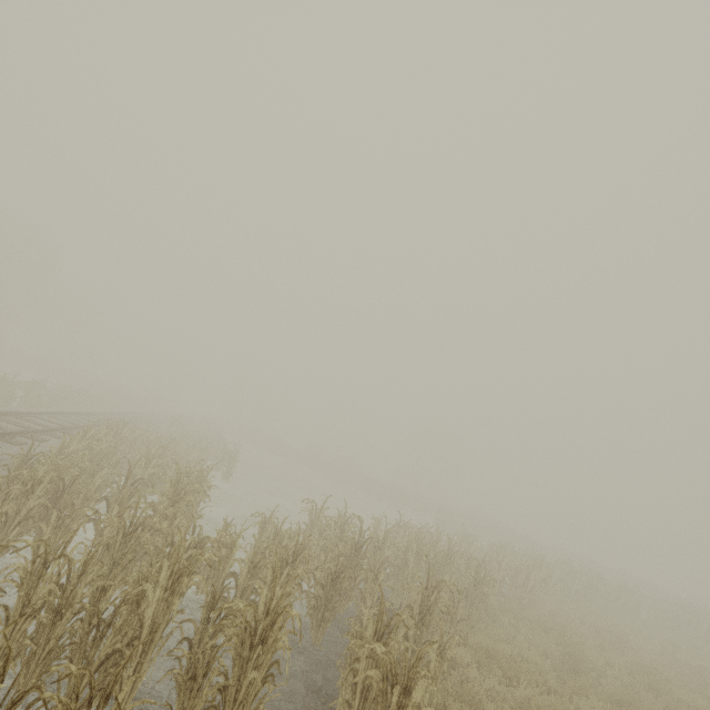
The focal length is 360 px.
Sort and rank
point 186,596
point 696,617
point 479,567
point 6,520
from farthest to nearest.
point 696,617 > point 479,567 > point 186,596 > point 6,520

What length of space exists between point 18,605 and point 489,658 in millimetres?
8873

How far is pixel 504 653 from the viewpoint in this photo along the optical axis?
28.4 feet

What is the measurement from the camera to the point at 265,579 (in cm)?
604

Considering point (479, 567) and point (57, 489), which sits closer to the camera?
point (57, 489)

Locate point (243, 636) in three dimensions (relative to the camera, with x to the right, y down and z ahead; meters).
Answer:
(-1.20, 3.03, 3.83)

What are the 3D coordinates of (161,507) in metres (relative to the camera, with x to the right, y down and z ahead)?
(-3.83, 3.02, 7.03)

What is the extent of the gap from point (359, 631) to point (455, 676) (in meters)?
3.30

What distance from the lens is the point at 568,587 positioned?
17656 mm

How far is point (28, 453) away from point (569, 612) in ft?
67.4

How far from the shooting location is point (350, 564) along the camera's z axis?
28.2ft

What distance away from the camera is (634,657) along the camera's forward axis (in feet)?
40.5

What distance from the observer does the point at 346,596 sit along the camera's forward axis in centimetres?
850

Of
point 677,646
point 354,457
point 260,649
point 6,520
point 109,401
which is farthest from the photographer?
point 354,457

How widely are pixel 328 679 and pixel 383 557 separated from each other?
168 inches

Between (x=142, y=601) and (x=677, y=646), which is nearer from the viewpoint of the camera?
(x=142, y=601)

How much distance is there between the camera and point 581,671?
31.9 feet

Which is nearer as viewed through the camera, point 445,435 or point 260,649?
point 260,649

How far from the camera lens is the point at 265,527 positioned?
29.8 ft
